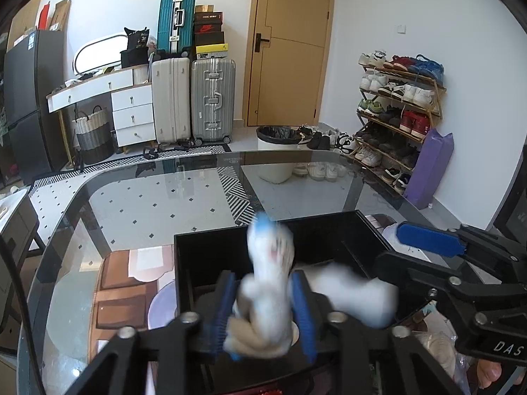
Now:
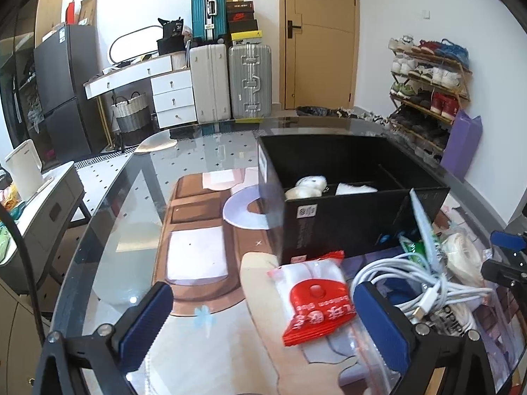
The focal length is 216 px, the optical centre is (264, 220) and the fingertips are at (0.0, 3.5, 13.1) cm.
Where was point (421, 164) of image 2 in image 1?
[388, 246]
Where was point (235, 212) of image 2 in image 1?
[162, 320]
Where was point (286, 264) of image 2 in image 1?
out of view
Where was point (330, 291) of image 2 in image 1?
out of view
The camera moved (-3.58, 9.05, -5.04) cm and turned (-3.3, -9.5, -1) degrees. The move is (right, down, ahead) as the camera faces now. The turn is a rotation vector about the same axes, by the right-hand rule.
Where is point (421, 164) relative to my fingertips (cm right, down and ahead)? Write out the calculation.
Match in image 1: (388, 246)
Lens distortion: too large to triangulate
Depth ≈ 18.7 cm
Right of the camera ≈ 17.4 cm
Down from the camera ≈ -6.2 cm
Offset = (right, down, depth) - fingertips = (17.4, -6.2, 18.7) - (0.0, 3.5, 13.1) = (17.4, -9.7, 5.6) cm
If I closed now, would that point be between the fingertips? no
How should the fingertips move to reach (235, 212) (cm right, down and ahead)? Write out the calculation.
Match in image 1: (162, 320)
Lens distortion: too large to triangulate
Depth ≈ 23.8 cm
Right of the camera = (x - centre x) · depth / focal length = (235 - 264) · 23.8 / 216 = -3.2 cm
Down from the camera = (y - centre y) · depth / focal length = (212 - 220) · 23.8 / 216 = -0.9 cm
Offset = (right, down, depth) - fingertips = (-3.2, -0.9, 23.8) - (0.0, 3.5, 13.1) = (-3.2, -4.4, 10.7) cm
If I closed now, would that point be between the fingertips? no
